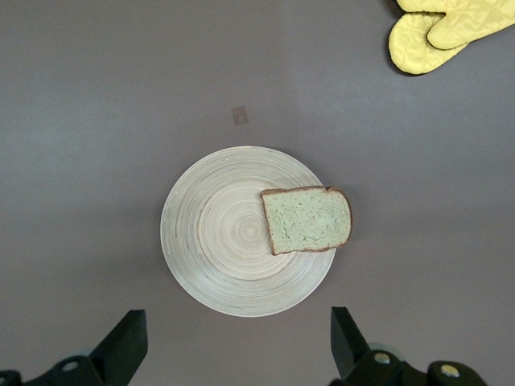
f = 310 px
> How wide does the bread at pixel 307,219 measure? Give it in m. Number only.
0.139
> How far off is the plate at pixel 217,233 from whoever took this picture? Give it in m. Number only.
0.565
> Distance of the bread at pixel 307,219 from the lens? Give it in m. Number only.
0.519
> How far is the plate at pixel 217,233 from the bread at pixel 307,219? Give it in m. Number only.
0.165
